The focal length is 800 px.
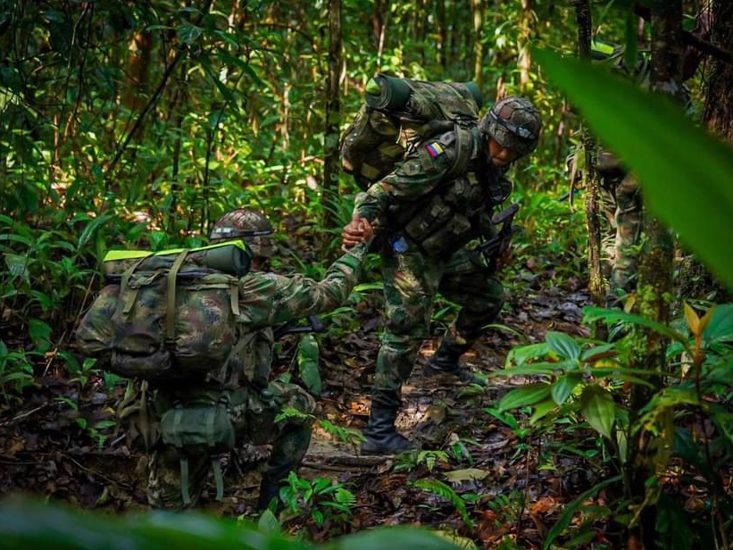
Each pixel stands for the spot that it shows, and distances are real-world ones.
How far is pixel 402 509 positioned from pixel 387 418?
39.2 inches

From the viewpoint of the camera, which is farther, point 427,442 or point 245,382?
point 427,442

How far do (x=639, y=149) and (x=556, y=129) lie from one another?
10264 mm

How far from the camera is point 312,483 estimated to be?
4292mm

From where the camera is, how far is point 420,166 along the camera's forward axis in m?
5.02

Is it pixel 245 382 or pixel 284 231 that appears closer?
pixel 245 382

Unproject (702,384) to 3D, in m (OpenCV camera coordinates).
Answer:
(0.77, 0.25, 1.87)

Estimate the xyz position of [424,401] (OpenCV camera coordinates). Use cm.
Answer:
(43, 93, 591)

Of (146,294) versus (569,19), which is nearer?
(146,294)

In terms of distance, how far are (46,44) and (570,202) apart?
531 centimetres

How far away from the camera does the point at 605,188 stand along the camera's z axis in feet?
21.1

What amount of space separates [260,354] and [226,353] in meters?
0.52

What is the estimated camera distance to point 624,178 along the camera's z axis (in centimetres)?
615

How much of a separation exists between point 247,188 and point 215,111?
1.19 metres

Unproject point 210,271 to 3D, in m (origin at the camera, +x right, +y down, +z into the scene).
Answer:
(-0.76, -0.02, 3.87)

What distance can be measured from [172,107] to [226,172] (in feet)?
2.73

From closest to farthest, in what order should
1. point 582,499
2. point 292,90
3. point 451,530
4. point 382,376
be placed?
point 582,499, point 451,530, point 382,376, point 292,90

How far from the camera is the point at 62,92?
7.37 metres

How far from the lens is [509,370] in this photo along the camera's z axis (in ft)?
6.32

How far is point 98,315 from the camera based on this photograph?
3815 millimetres

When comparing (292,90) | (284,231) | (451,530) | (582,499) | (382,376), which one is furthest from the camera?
(292,90)

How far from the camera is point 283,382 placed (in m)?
4.62

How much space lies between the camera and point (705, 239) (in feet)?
1.43
